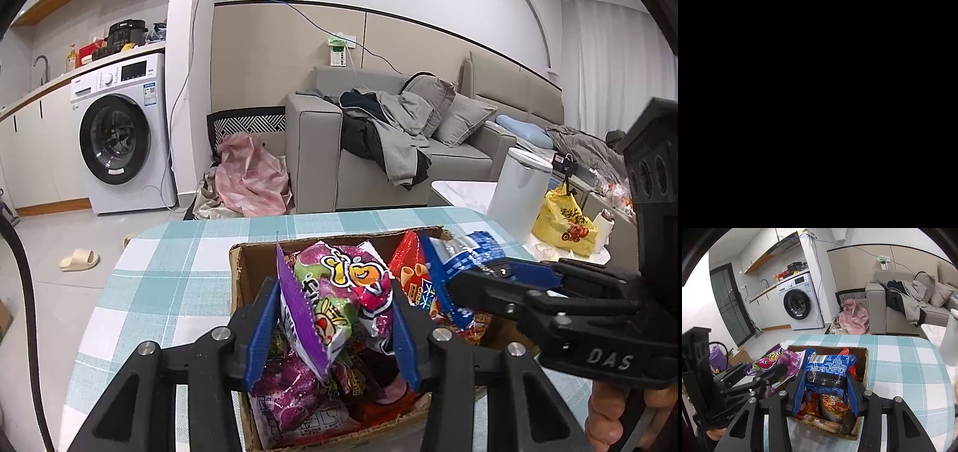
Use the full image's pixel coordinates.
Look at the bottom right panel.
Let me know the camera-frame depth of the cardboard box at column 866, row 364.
0.6 ft
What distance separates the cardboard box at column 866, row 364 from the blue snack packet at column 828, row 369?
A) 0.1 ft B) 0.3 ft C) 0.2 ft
B) 0.3 ft
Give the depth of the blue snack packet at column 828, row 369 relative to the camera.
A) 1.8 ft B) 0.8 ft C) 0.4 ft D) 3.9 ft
C) 0.4 ft
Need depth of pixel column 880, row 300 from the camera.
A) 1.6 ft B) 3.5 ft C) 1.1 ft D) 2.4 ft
B) 3.5 ft
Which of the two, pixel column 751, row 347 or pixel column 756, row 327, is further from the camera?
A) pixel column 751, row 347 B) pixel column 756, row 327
B) pixel column 756, row 327
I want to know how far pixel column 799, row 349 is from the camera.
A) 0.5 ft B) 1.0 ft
B) 1.0 ft
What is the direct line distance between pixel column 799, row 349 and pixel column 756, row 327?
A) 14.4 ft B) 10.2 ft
B) 10.2 ft
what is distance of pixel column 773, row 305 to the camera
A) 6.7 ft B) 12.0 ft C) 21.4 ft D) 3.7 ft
A) 6.7 ft
